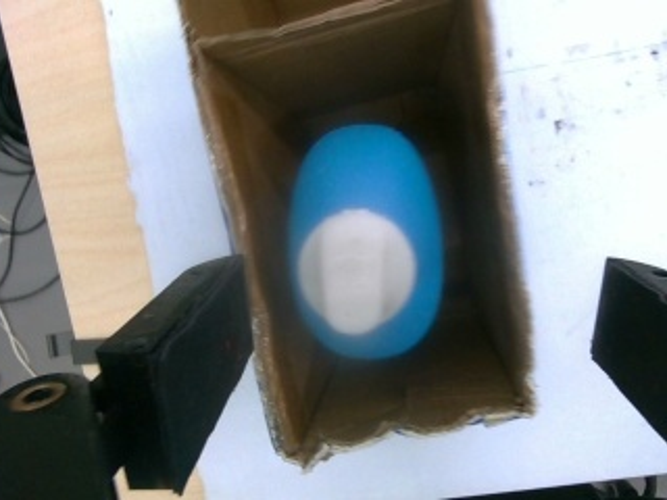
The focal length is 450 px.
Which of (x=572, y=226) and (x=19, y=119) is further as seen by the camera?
(x=19, y=119)

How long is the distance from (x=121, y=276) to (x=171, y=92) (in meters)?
0.143

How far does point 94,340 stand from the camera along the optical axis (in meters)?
0.374

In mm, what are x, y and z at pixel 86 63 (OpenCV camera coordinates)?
(-171, -131, 333)

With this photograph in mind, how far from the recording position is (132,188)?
34.7 cm

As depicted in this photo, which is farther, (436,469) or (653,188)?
(436,469)

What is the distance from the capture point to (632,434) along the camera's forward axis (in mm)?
315

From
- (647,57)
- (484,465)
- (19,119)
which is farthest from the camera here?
(19,119)

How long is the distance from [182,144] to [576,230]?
0.289 metres

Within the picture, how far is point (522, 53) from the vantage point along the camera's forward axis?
0.304 metres

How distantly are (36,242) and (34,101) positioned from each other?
32.90 inches

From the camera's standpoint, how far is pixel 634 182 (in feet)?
0.984

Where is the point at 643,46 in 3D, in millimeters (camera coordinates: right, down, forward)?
(213, -141, 291)

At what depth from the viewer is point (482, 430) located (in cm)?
33.8

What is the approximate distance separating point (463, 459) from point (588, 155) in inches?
9.72

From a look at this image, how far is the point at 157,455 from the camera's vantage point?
0.069 m

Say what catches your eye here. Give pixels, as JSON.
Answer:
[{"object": "open blue cardboard box", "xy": [394, 259]}, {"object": "white cap", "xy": [361, 255]}]

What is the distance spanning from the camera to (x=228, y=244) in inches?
13.59
